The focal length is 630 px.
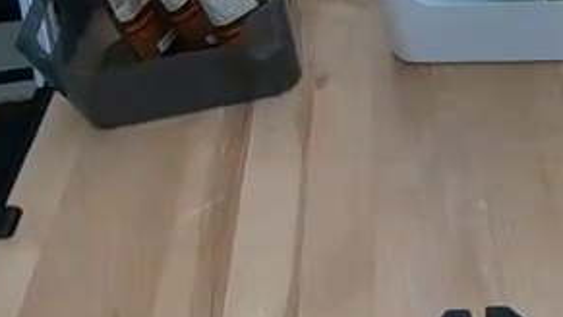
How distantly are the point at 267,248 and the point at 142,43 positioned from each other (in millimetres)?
229

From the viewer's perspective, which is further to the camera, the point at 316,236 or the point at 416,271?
the point at 316,236

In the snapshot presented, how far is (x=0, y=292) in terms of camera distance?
45.4 centimetres

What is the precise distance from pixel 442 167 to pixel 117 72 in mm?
248

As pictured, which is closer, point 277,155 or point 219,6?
point 277,155

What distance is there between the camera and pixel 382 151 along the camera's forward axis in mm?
443

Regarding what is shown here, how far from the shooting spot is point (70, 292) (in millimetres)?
436

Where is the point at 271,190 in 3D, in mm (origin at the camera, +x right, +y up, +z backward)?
(-5, -23, -448)

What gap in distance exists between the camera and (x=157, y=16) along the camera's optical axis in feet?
1.818

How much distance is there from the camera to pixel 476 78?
467 mm

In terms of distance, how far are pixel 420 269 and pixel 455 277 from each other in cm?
2.2

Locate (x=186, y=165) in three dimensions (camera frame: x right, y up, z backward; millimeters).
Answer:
(-67, -6, -489)

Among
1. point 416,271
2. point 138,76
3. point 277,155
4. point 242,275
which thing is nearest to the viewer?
point 416,271

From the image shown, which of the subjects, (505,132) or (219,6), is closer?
(505,132)

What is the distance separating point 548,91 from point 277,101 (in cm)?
20.9

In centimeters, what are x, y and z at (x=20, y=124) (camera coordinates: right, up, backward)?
(-21.1, 2.6, -57.7)

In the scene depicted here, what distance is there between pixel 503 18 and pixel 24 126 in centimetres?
39.9

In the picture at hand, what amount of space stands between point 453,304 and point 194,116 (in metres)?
0.270

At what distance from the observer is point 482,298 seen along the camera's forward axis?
1.125 ft

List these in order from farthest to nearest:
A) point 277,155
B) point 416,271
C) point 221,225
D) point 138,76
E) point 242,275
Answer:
point 138,76, point 277,155, point 221,225, point 242,275, point 416,271

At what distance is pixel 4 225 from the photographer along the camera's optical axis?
0.492m

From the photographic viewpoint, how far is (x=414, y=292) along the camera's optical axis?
0.360 m

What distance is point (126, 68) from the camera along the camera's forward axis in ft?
1.624
